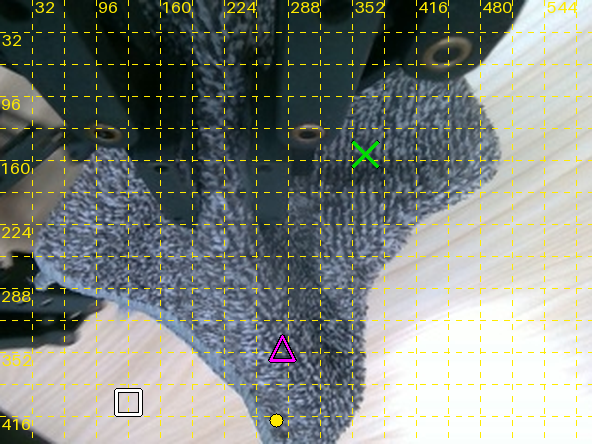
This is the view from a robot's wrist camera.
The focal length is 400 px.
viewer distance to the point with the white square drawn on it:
31.7 centimeters
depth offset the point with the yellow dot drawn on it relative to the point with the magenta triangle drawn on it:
2.2 centimeters
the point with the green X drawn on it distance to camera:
11.3 centimeters
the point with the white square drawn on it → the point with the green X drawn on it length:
30.5 centimeters
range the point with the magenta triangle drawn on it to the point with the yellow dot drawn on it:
3.9 centimeters
